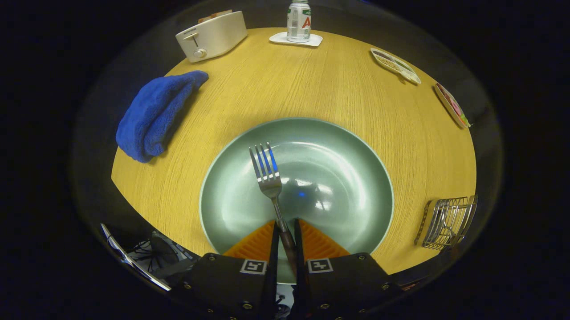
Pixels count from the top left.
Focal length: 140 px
[request] How much distance separates the camera from the round wooden table at column 320, row 84? Measure in inches.
[reply] Maybe 7.6 inches.
[request] Please determine how far apart the steel fork at column 270, row 181 and the round wooden table at column 320, row 84 are. Measure in inches.
[reply] Best guess: 7.3 inches.
[request] Compute the depth of the steel fork at column 270, row 181 in camera coordinates. Measure in inches.
[reply] It's 5.3 inches away.
[request] i need the depth for the pale green plate at column 347, row 147
Measure in inches.
[reply] Around 5.8 inches.
[request] Please report the distance between the lens and the point at column 304, row 160. Measure in inches.
[reply] I'd estimate 5.9 inches.
[request] If I'm looking through this camera, how far away is the point at column 327, row 242? Measure in inches.
[reply] The point at column 327, row 242 sits about 3.8 inches away.
[request] The point at column 270, row 169: less than 3 inches from camera?
[reply] no
[request] The point at column 271, row 71 is how far from the camera? Measure in inches.
[reply] That's 7.8 inches.
